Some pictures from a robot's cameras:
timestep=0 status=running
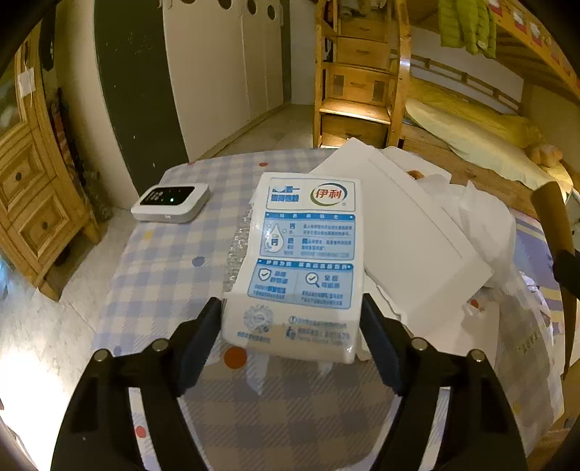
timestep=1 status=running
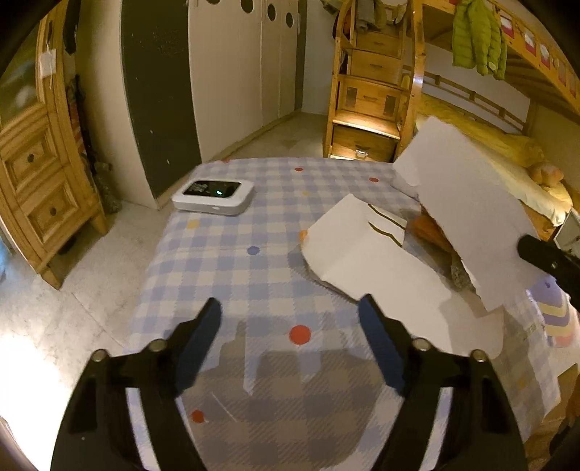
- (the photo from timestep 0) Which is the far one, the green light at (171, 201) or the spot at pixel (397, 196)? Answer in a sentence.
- The green light at (171, 201) is deeper.
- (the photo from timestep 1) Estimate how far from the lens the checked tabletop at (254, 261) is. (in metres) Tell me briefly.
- Approximately 0.195 m.
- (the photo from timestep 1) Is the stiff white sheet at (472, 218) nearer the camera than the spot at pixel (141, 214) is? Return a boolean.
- true
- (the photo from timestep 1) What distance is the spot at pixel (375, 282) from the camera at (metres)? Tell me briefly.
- Roughly 0.180 m.
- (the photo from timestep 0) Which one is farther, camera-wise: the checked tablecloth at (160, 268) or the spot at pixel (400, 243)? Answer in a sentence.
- The checked tablecloth at (160, 268), it's more distant.
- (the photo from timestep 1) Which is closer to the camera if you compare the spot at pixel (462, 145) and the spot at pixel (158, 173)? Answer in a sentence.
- The spot at pixel (462, 145) is in front.
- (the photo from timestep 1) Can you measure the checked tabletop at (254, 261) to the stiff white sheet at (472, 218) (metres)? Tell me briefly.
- Just about 0.195 m.
